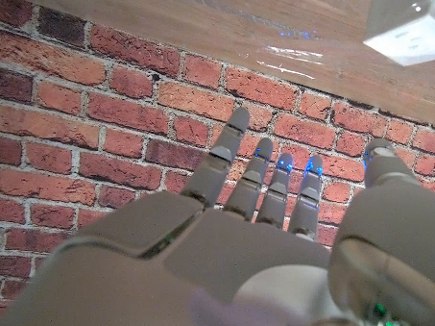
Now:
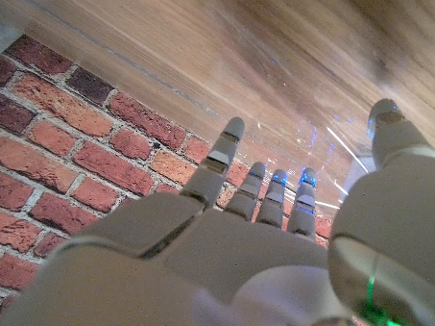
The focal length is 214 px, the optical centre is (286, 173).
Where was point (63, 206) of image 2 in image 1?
[102, 160]
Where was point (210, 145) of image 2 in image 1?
[210, 60]
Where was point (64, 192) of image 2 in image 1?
[97, 148]
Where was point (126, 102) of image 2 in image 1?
[105, 35]
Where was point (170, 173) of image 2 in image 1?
[180, 104]
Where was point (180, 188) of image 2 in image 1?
[195, 116]
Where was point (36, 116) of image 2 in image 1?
[33, 80]
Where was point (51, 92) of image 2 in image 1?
[32, 48]
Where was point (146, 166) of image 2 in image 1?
[155, 103]
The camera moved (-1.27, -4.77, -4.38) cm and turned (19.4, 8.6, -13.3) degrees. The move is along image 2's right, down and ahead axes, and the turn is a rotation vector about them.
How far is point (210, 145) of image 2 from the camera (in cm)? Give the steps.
In image 1: (210, 60)
Lens distortion: small, but non-square pixels can throw off triangulation
Depth ≈ 60.2 cm
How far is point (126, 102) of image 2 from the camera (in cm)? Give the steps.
In image 1: (105, 35)
Lens distortion: small, but non-square pixels can throw off triangulation
Depth ≈ 54.5 cm
